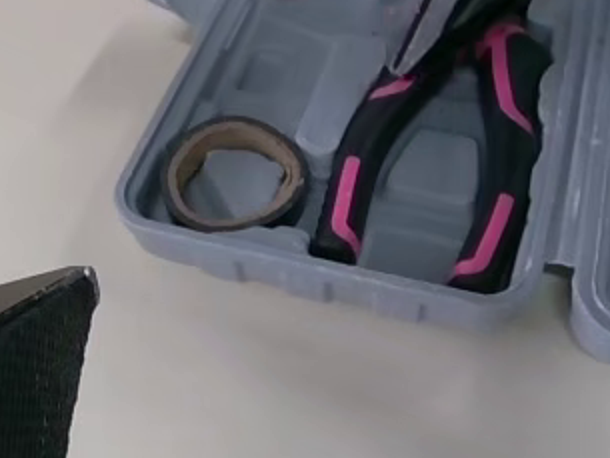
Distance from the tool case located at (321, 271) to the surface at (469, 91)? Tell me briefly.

Between the surface at (469, 91) and the tool case located at (321, 271), the distance is 8.9 cm.

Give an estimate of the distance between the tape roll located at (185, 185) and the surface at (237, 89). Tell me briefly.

Straight-line distance, the tape roll located at (185, 185) to the surface at (237, 89): 4.4 cm.

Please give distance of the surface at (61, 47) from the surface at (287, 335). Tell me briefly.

Measured in 3D, the distance from the surface at (61, 47) to the surface at (287, 335) is 14.6 cm.

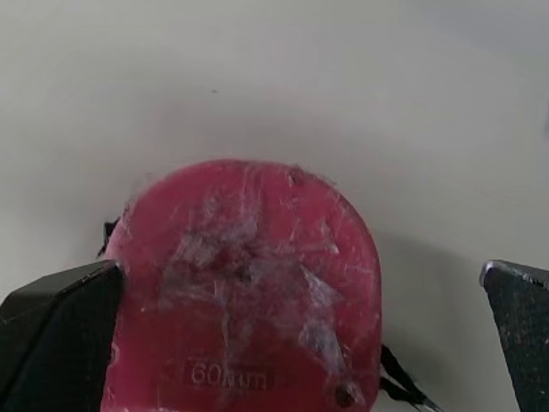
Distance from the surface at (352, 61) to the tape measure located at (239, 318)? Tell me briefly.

Between the tape measure located at (239, 318) and the surface at (352, 61), the distance is 8.8 cm.

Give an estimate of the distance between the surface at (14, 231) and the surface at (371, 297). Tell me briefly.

Straight-line distance, the surface at (14, 231) to the surface at (371, 297): 8.0 cm.

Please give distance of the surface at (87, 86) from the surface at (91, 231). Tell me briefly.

Measured in 3D, the distance from the surface at (87, 86) to the surface at (91, 231) is 4.0 cm.

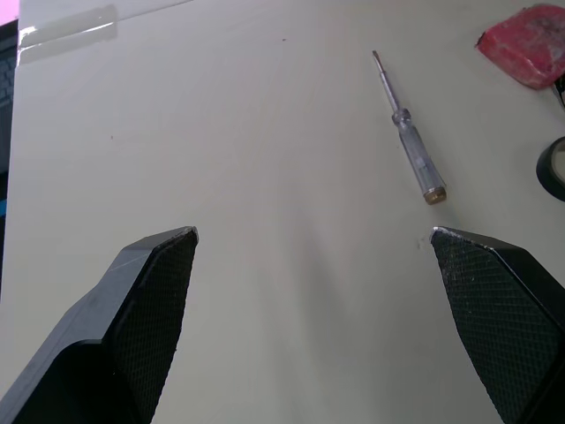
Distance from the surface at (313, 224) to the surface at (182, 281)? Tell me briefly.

Between the surface at (182, 281) and the surface at (313, 224), the distance is 12.8 cm.

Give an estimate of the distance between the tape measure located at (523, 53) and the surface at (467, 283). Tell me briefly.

Straight-line distance, the tape measure located at (523, 53) to the surface at (467, 283): 22.4 cm.

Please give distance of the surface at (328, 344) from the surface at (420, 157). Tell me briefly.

Measured in 3D, the distance from the surface at (328, 344) to the surface at (420, 157) is 12.3 cm.

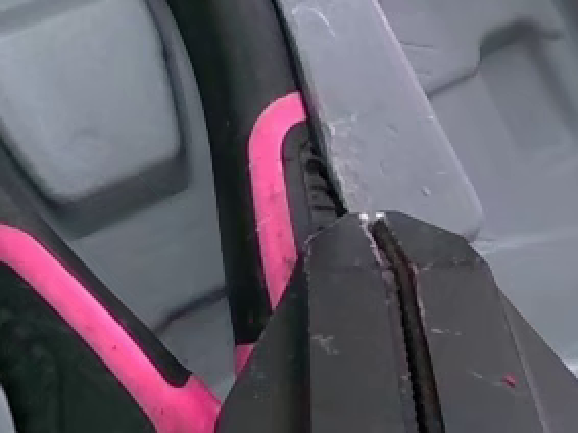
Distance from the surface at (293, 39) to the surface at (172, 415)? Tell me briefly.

Between the surface at (172, 415) and the surface at (293, 39), the distance is 5.1 cm.

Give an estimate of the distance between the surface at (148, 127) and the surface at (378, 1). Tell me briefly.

Straight-line distance, the surface at (148, 127) to the surface at (378, 1): 3.9 cm.

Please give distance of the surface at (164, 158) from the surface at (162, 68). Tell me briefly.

Measured in 3D, the distance from the surface at (164, 158) to the surface at (162, 68) is 1.3 cm.

